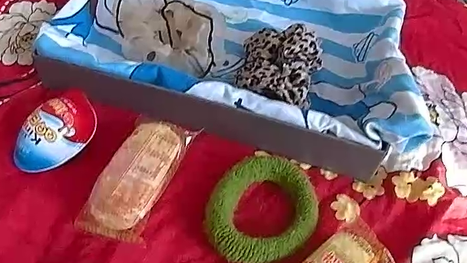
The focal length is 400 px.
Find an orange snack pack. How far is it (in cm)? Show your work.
Pixel: (138, 183)
Edges: (107, 164), (161, 195)
Apparent span = sqrt((161 - 107)**2 + (195 - 164)**2) = 62 px
True span ~ 4.2 cm
Depth = focal length * true span / apparent span = 400 * 4.2 / 62 = 27.1 cm
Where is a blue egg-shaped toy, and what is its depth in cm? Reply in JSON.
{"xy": [56, 134], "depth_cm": 27.7}
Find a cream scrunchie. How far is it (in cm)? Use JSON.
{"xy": [167, 29], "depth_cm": 34.5}
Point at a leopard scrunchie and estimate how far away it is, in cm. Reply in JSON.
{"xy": [279, 62], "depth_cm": 32.1}
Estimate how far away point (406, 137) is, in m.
0.250
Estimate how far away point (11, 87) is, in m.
0.345
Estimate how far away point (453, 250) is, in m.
0.245
